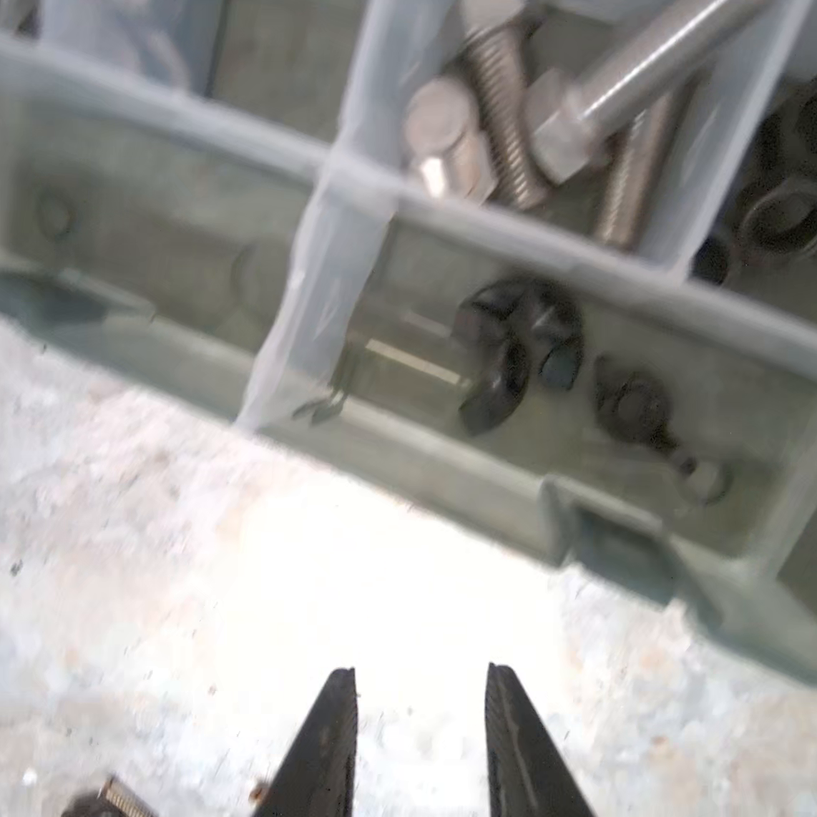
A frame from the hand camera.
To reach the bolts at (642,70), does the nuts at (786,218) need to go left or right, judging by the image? left
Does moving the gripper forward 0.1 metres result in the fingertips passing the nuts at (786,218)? yes
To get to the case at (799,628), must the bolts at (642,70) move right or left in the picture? right
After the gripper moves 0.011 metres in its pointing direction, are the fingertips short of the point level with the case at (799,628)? yes
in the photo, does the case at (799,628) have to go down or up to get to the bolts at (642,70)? up
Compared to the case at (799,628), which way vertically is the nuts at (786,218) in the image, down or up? up
